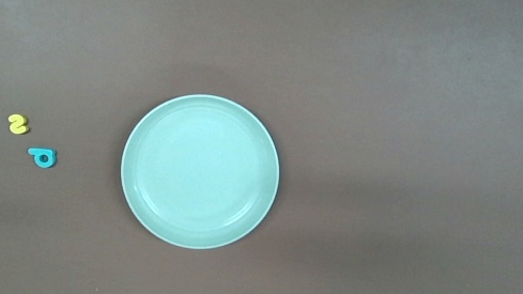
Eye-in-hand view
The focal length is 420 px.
10 inches wide hole, the blue plate at (199, 171) pass or not
Answer: Yes
What's the depth to the blue plate at (199, 171)? I need it in inches. Number only.
Answer: 21.2
